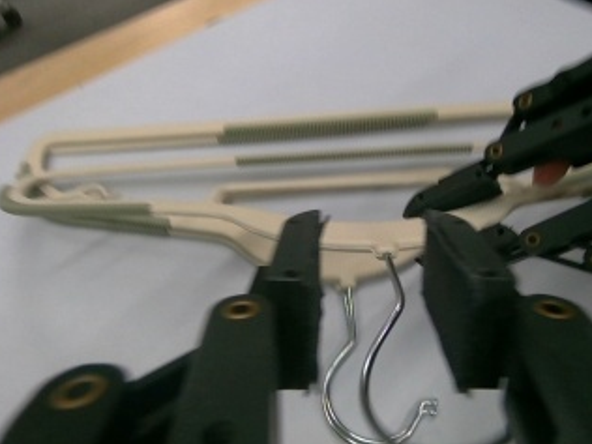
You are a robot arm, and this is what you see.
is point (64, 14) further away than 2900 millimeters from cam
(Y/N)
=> N
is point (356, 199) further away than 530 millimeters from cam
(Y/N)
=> N
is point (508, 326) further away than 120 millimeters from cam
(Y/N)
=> N
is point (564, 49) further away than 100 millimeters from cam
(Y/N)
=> Y
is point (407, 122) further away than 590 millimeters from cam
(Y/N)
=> N
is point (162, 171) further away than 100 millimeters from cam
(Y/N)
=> Y
